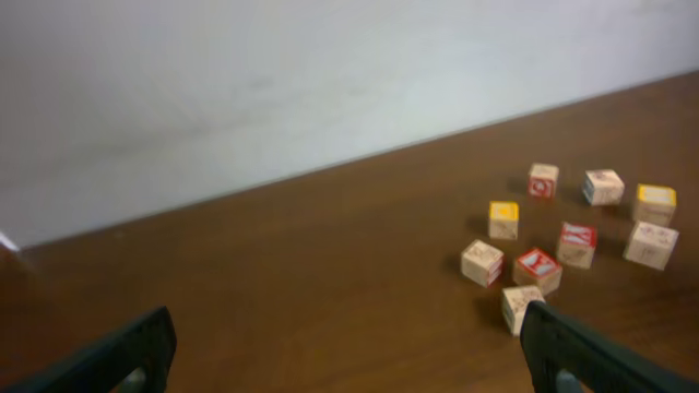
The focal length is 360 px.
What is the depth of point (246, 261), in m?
0.49
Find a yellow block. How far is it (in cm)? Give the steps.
Location: (504, 209)
Edge pixels: (491, 209), (518, 211)
Size in the image = sqrt((518 - 491)^2 + (211 - 209)^2) = 27 px
Real size: about 3.0 cm
Distance = focal length * real size / size in the image = 360 * 3.0 / 27 = 40.0 cm
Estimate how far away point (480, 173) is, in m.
0.54
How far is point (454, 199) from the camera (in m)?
0.50
